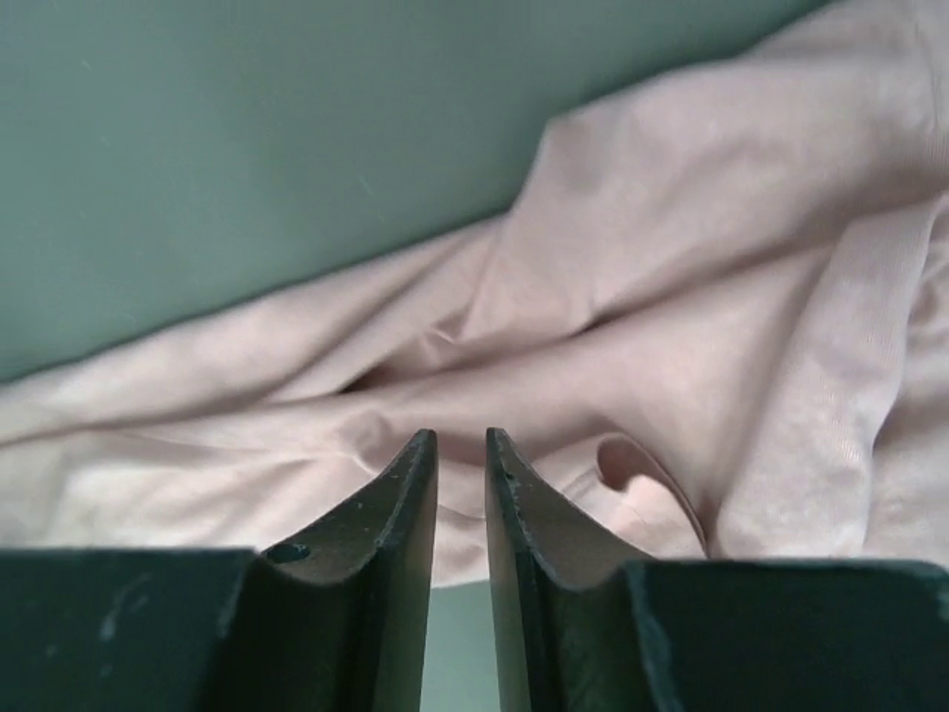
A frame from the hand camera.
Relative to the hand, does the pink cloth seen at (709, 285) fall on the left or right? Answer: Right.
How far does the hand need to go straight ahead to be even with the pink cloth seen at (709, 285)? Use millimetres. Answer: Roughly 52 millimetres.
